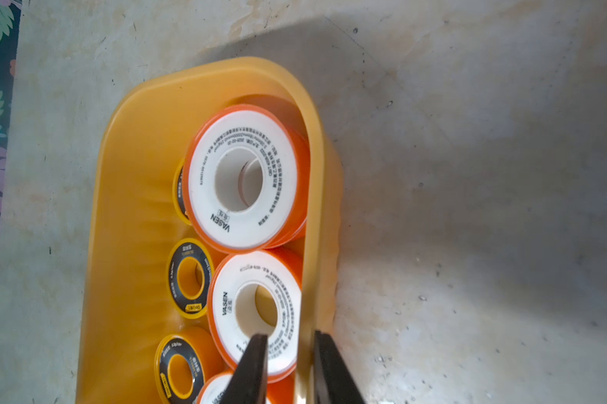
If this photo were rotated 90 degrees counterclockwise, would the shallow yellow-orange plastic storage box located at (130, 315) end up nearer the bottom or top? bottom
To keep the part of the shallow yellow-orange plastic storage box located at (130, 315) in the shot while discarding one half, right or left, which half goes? right
